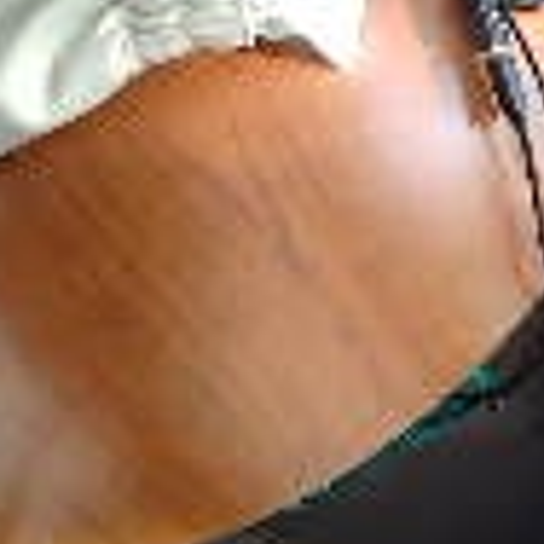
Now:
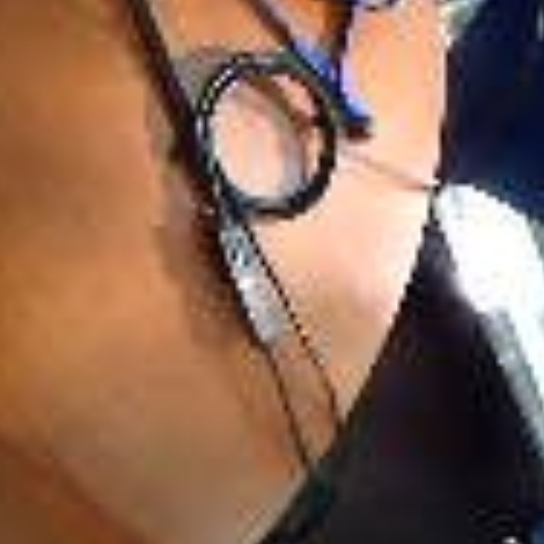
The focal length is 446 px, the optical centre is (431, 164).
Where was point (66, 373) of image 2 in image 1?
[302, 113]
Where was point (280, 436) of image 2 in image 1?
[515, 242]
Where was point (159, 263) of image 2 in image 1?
[412, 26]
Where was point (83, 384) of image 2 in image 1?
[319, 130]
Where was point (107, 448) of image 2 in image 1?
[333, 209]
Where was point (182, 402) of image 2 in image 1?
[422, 173]
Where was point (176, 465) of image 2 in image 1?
[406, 248]
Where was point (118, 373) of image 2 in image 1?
[359, 124]
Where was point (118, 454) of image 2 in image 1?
[344, 219]
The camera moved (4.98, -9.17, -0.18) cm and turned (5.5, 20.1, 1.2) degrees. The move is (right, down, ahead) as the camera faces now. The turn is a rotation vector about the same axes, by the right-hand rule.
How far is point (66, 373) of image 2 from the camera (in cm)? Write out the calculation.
In image 1: (302, 113)
Lens distortion: too large to triangulate
Depth by eye ≈ 14.3 cm
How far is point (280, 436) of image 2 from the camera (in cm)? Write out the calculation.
In image 1: (515, 242)
Lens distortion: too large to triangulate
Depth by eye ≈ 21.6 cm
